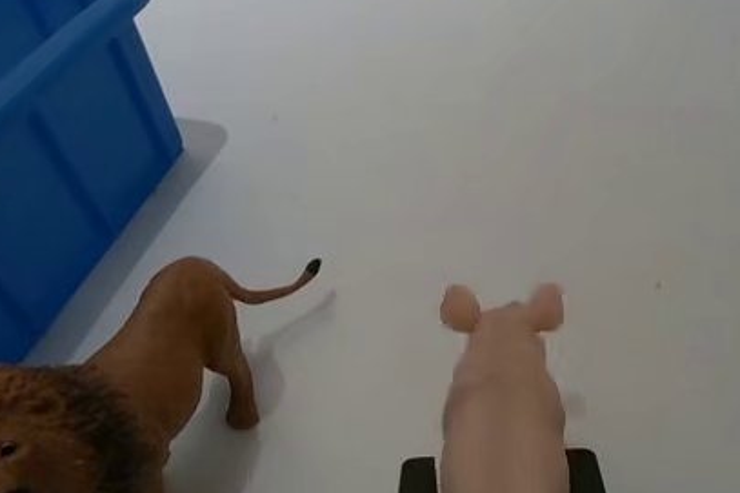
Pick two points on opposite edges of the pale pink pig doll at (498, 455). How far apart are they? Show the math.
Real size ≈ 2.8 cm
Opposite edges: (441, 459), (564, 451)
Size in pixels = √((564 − 441)² + (459 − 451)²) = 123 px
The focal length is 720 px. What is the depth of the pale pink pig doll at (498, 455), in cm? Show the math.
Depth = focal length × real size ÷ size in pixels = 720 × 2.8 ÷ 123 = 16.4 cm
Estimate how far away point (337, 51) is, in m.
0.358
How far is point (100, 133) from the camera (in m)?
0.256
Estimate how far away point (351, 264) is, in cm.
25.9
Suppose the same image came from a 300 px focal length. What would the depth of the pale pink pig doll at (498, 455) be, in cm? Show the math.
Depth = focal length × real size ÷ size in pixels = 300 × 2.8 ÷ 123 = 6.8 cm
